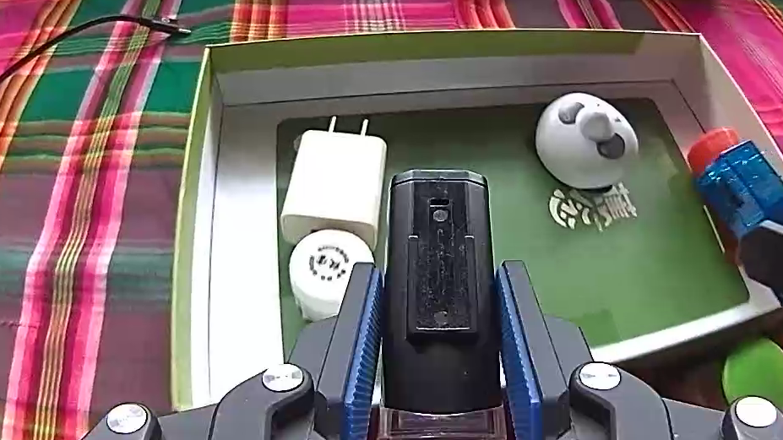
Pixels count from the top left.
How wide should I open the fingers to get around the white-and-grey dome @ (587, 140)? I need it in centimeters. 4.4 centimeters
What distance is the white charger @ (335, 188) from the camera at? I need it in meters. 0.176 meters
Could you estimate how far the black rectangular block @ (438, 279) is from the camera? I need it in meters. 0.111 meters
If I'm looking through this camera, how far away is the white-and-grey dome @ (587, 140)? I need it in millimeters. 207 millimeters
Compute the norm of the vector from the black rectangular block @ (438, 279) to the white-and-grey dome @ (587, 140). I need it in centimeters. 11.8 centimeters
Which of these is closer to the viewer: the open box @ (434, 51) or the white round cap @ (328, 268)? the white round cap
